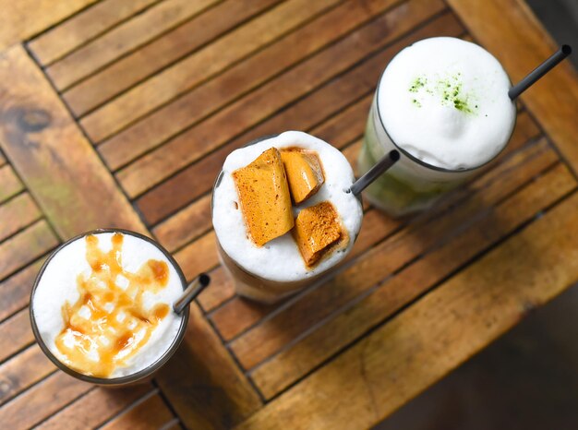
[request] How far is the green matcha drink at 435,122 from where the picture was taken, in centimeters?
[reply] 58.3 cm
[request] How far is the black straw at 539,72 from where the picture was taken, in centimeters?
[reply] 57.3 cm
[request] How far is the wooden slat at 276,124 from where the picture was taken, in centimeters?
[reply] 66.9 cm
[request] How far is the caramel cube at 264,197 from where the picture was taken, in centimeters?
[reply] 55.6 cm
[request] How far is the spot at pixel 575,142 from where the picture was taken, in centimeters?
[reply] 68.4 cm
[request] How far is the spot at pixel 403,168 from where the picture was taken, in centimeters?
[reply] 60.8 cm
